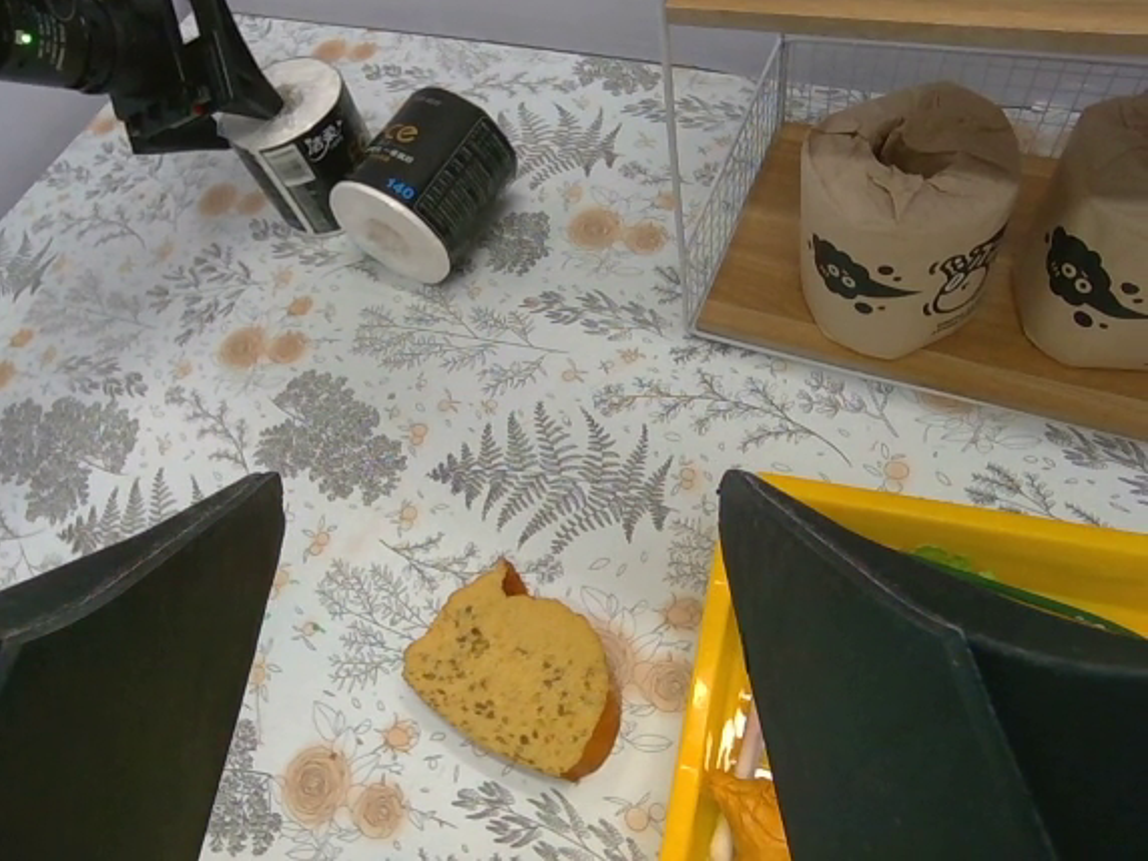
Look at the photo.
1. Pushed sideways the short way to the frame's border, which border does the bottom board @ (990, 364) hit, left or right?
Right.
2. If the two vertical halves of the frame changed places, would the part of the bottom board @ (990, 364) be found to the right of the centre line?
No.
